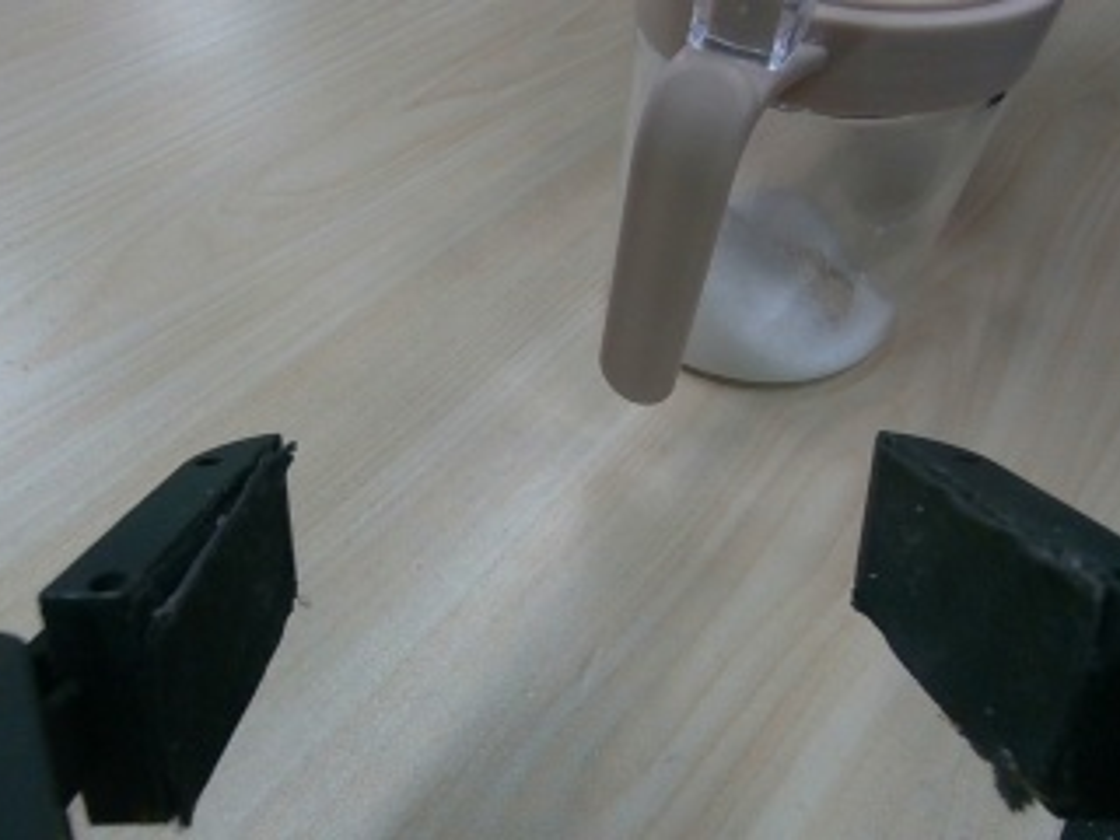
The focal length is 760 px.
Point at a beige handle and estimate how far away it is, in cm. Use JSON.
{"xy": [715, 89], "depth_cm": 12.0}
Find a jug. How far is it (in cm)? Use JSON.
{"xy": [813, 106], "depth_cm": 13.5}
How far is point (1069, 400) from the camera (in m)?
0.196
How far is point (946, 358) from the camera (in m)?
0.205
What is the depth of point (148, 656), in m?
0.064
